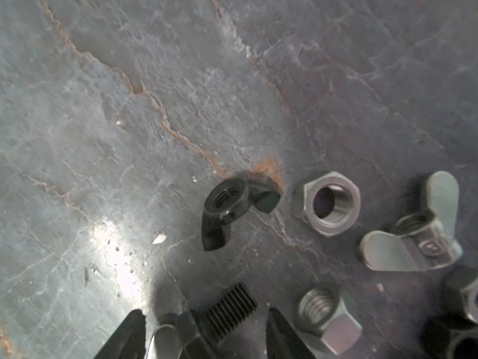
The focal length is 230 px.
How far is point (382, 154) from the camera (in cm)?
10.5
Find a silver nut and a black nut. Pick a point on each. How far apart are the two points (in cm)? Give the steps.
Silver nut: pixel (334, 220), depth: about 10.2 cm
Black nut: pixel (456, 342), depth: about 10.0 cm
Offset in the image plane: about 7.2 cm
Depth offset = 10.2 - 10.0 = 0.2 cm
Straight-line distance = sqrt(offset in the image plane^2 + depth offset^2) = sqrt(7.2^2 + 0.2^2) = 7.2 cm
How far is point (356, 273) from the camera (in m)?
0.11
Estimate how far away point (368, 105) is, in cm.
10.3
